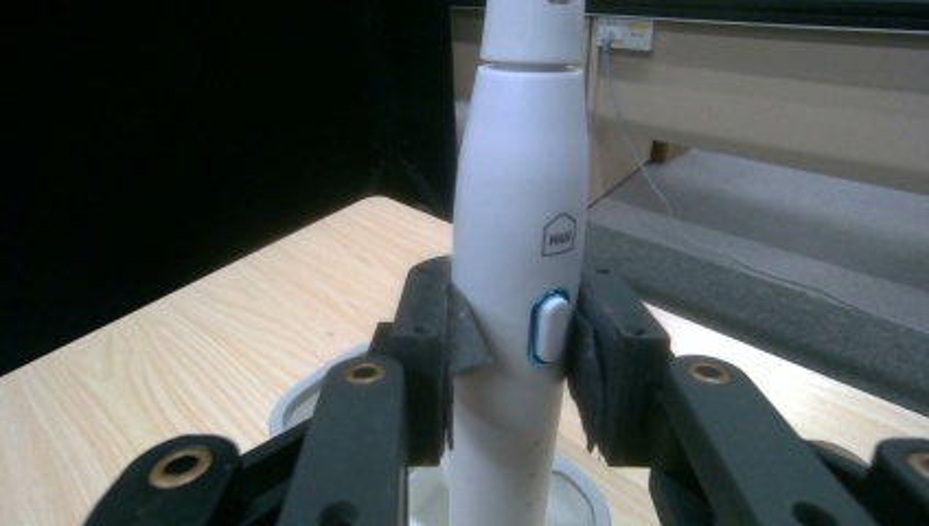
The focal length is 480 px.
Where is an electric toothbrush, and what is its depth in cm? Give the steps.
Location: (515, 253)
Edge pixels: (452, 260), (581, 265)
Span in the image = sqrt((581 - 452)**2 + (265 - 260)**2) = 129 px
True span ~ 2.4 cm
Depth = focal length * true span / span in the image = 480 * 2.4 / 129 = 8.9 cm
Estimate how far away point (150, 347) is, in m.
0.422
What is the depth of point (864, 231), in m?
1.584
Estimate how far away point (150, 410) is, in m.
0.364
